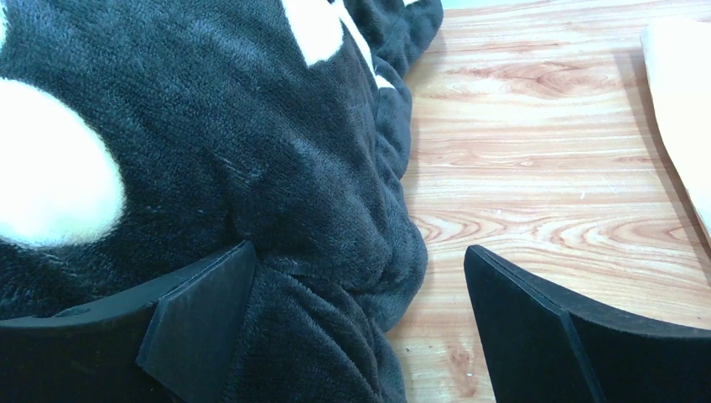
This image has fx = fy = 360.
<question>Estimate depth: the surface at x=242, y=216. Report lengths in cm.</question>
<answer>about 13.3 cm</answer>
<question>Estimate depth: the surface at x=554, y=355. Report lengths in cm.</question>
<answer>about 8.1 cm</answer>
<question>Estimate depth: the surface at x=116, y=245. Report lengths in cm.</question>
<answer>about 10.9 cm</answer>
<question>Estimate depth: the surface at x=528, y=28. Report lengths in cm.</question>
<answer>about 40.3 cm</answer>
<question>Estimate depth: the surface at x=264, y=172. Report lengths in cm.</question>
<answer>about 13.2 cm</answer>
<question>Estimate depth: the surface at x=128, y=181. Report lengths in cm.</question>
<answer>about 10.8 cm</answer>
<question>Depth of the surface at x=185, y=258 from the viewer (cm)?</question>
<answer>about 12.3 cm</answer>
